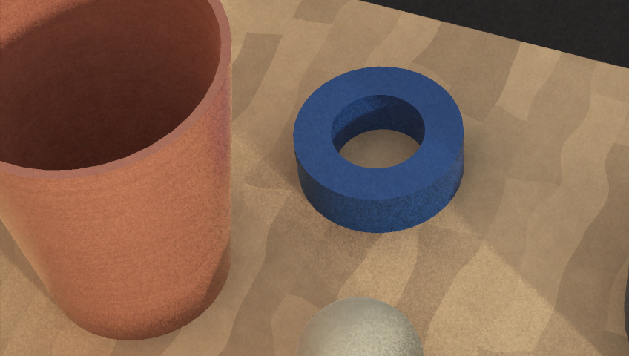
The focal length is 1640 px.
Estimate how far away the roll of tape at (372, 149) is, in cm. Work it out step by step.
Actual size ≈ 5.6 cm
Edge pixels: (295, 152), (462, 147)
Size in the image = √((462 - 295)² + (152 - 147)²) = 167 px
Depth = focal length × actual size / size in the image = 1640 × 5.6 / 167 = 55.0 cm
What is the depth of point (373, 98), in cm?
56.9
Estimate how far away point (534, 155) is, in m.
0.570
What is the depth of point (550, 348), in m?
0.523
